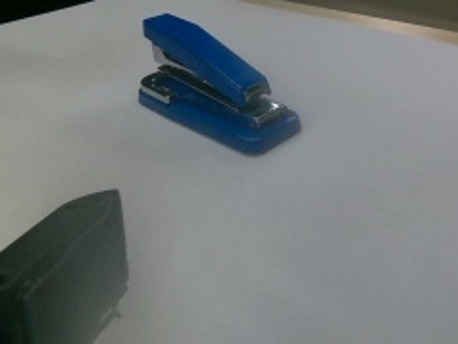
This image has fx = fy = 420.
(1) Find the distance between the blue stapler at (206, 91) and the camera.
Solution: I'd say 28.7 cm.
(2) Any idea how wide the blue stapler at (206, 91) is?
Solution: About 5.6 cm.
